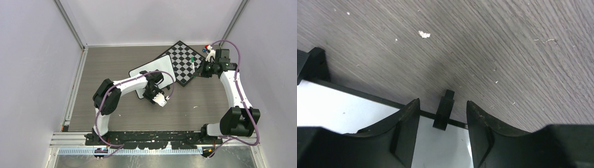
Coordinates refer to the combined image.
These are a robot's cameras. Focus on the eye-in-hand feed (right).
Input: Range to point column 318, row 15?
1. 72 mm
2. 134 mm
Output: 2.
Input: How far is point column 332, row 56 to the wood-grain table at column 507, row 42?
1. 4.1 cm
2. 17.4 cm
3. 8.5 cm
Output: 2.
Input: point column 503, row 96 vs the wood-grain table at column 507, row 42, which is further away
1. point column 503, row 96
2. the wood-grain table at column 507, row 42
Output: 1.
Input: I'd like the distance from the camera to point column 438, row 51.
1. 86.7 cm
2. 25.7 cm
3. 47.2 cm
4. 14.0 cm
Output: 4.
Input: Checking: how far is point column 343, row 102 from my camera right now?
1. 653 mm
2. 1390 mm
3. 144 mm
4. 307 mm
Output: 3.
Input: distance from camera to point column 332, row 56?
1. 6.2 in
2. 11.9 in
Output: 1.
